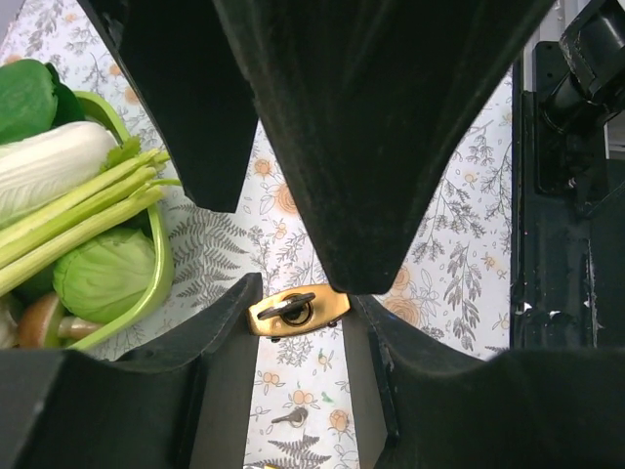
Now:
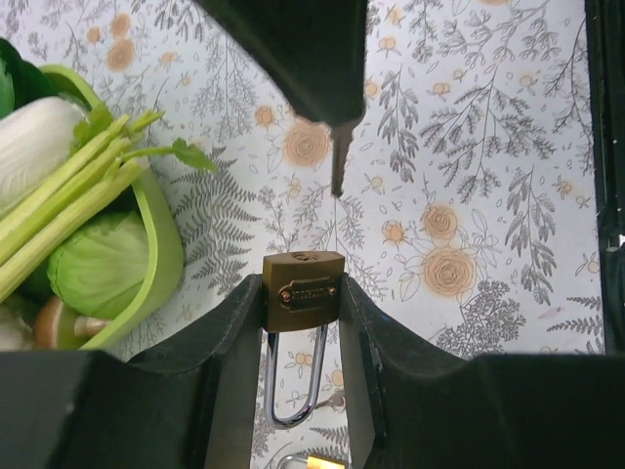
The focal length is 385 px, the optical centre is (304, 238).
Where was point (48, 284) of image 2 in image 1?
[50, 283]
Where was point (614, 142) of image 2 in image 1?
[525, 233]
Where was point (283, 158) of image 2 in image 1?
[274, 205]
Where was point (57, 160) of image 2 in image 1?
[86, 175]
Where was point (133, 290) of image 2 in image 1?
[133, 297]
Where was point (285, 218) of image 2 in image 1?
[270, 255]
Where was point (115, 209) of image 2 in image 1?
[127, 225]
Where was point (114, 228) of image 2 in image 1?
[125, 240]
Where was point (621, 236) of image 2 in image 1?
[525, 304]
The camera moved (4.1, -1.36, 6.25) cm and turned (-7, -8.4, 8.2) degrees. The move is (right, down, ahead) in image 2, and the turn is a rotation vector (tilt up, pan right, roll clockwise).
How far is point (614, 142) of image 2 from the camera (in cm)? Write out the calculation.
Match in image 1: (525, 233)
Lens distortion: small
Without the rotation = (525, 233) rotated by (7, 8.4, -8.2) degrees = (605, 143)
Parallax in x = 605 - 614 = -9 px, too small to triangulate
Estimated depth ≈ 29.4 cm
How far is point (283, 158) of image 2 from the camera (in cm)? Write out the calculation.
Match in image 1: (274, 205)
Lens distortion: small
Without the rotation = (274, 205) rotated by (7, 8.4, -8.2) degrees = (323, 158)
Parallax in x = 323 - 283 = 40 px
Pixels from centre = 323 - 304 = 19 px
Depth = (focal length × move right - pixels from centre × move ahead) / parallax = (385 × 4.1 - 19 × 6.25) / 40 = (1578.5 - 118.75) / 40 = 1459.75 / 40 = 36.5 cm
